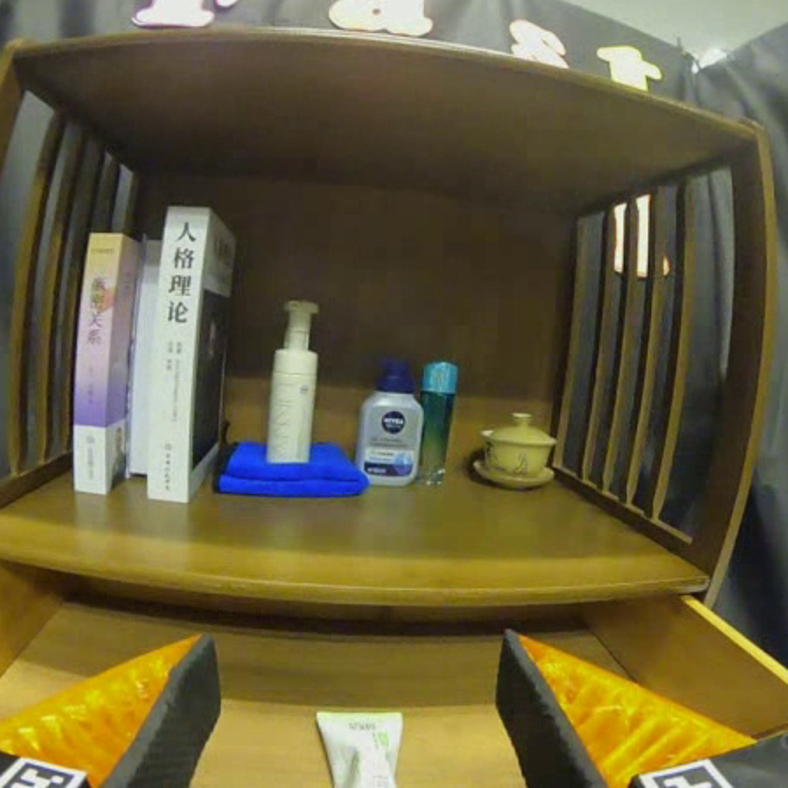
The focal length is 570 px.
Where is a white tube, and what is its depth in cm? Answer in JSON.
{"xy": [354, 731], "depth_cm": 30.0}
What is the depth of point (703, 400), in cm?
103.8
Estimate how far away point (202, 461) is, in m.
0.493
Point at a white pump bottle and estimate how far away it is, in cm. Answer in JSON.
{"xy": [293, 384], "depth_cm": 54.3}
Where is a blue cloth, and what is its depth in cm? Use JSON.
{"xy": [254, 477], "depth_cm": 48.6}
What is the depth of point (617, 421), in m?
0.540
